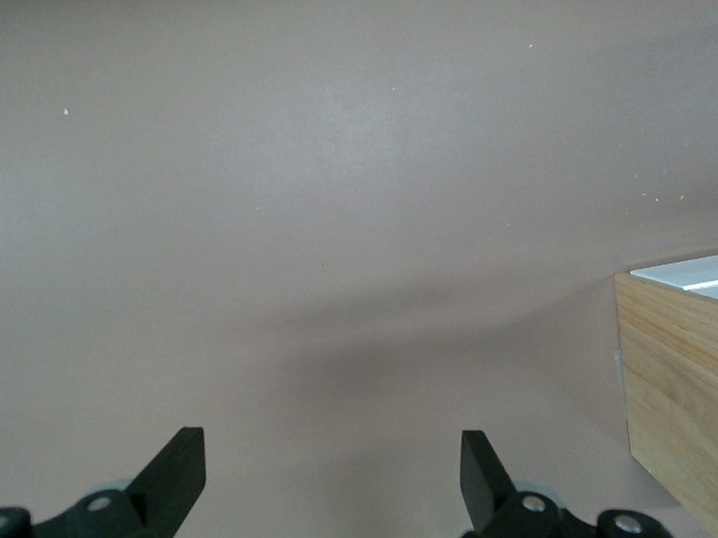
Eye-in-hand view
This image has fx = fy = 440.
Q1. Pick the nearer of the spot at pixel 687,103 and the spot at pixel 91,402.
A1. The spot at pixel 687,103 is closer.

Q2. Estimate depth: the spot at pixel 473,489.
A2. 133 mm or so.

Q3. At what distance from the camera does the spot at pixel 396,367 appear?
A3. Its depth is about 571 mm.

Q4. Less than 1000 mm from the camera: is that where the spot at pixel 565,187 is? Answer yes or no.
A4. yes

Q5. For this image, determine the depth of the spot at pixel 352,318.
A5. I'd estimate 561 mm.

Q6. At what distance from the camera does the spot at pixel 441,114 appear?
A6. Roughly 515 mm.

